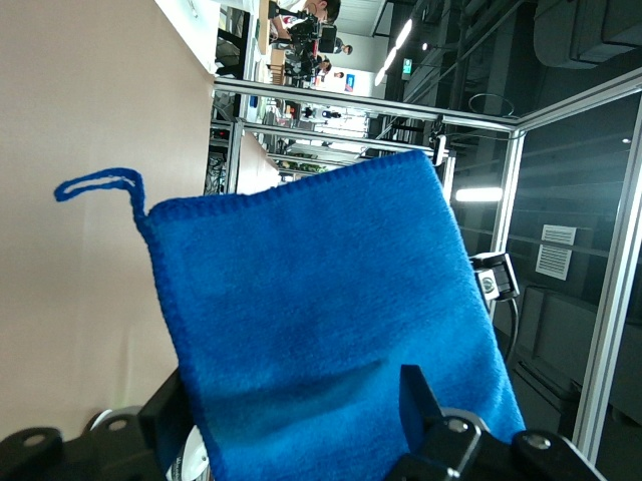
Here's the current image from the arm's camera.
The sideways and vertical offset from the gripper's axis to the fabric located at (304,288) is zero centimetres right and four centimetres up.
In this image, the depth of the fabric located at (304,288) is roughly seventeen centimetres.
